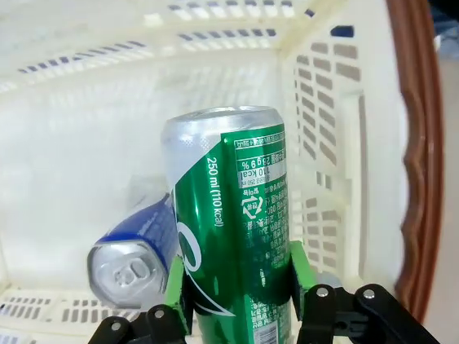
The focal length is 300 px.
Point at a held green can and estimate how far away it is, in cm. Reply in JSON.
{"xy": [236, 225], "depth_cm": 11.0}
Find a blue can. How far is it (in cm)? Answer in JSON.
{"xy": [138, 249], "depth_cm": 16.7}
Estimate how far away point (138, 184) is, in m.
0.28
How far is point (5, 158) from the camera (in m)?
0.27
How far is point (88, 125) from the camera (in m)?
0.27
